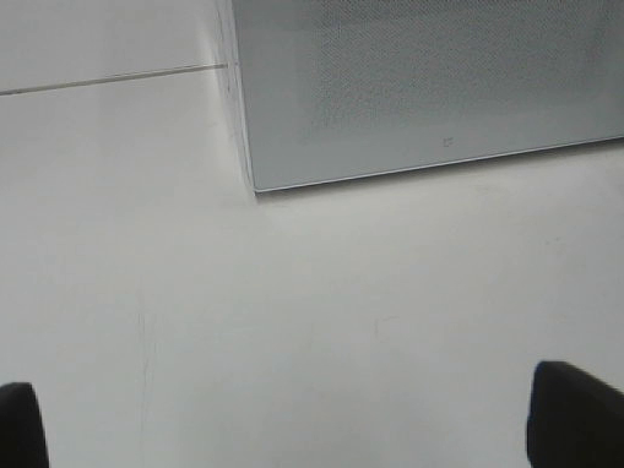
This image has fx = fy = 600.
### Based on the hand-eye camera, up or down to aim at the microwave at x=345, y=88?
up

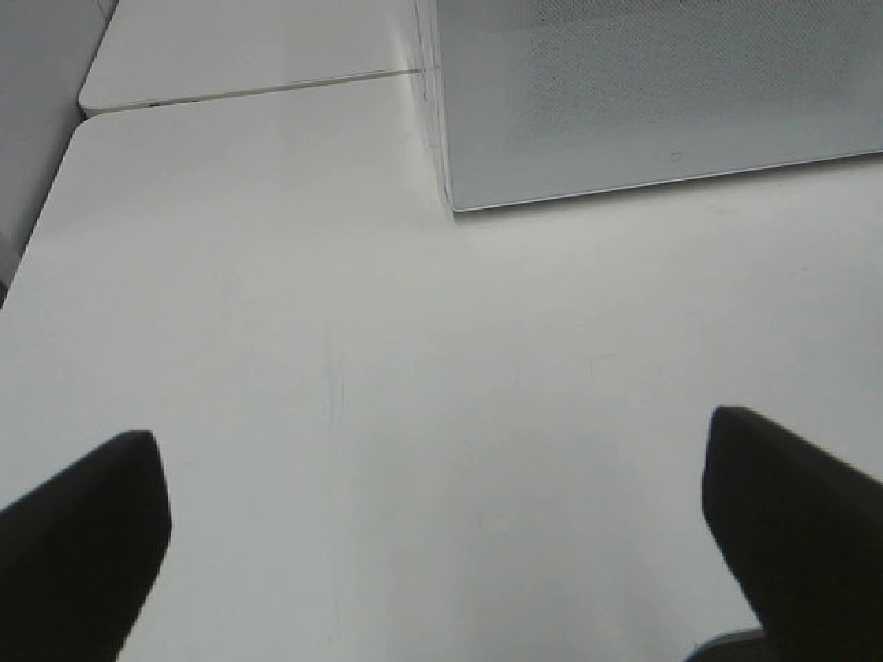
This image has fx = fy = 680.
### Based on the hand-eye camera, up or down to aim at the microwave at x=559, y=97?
up

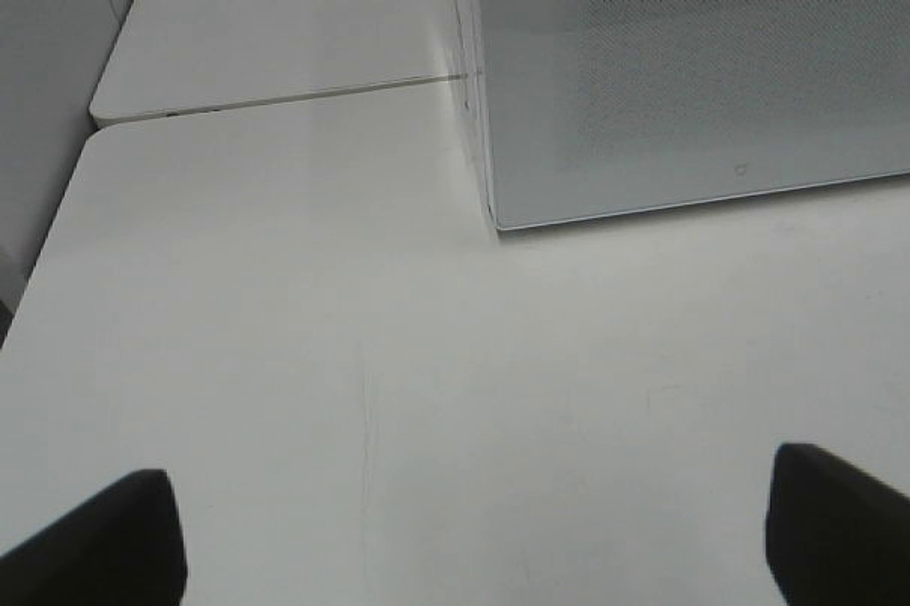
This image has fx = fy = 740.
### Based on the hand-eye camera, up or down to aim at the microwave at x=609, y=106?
up

